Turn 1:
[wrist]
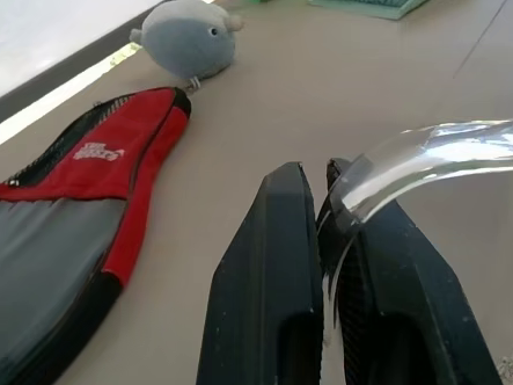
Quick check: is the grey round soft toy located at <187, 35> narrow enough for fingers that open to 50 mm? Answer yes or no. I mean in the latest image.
no
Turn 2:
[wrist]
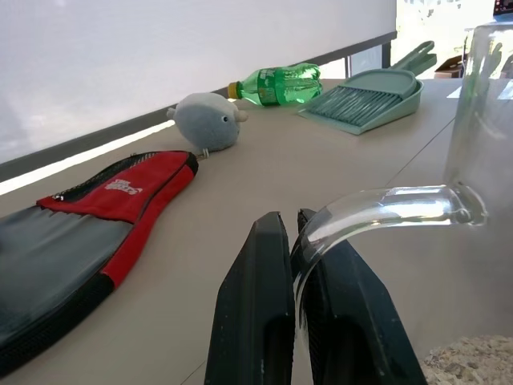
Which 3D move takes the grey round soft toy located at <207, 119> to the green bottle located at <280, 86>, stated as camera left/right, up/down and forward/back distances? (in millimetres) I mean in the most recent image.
100 right; 92 up; 146 forward
